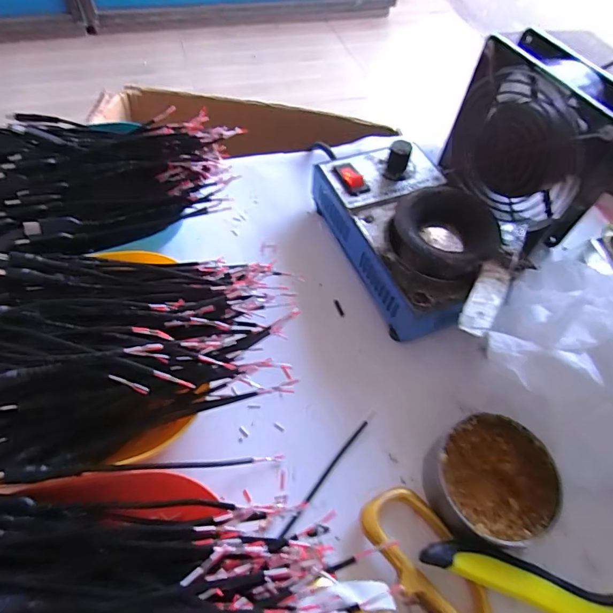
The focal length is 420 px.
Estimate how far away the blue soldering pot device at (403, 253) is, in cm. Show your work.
Edge pixels: (353, 154), (453, 324)
Actual size ≈ 14.0 cm
Apparent size = sqrt((453 - 353)^2 + (324 - 154)^2) = 197 px
Depth = focal length * actual size / apparent size = 420 * 14.0 / 197 = 29.8 cm
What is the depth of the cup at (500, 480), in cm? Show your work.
Edge pixels: (421, 480), (561, 480)
Actual size ≈ 7.6 cm
Apparent size = 561 - 421 = 140 px
Depth = focal length * actual size / apparent size = 420 * 7.6 / 140 = 22.8 cm
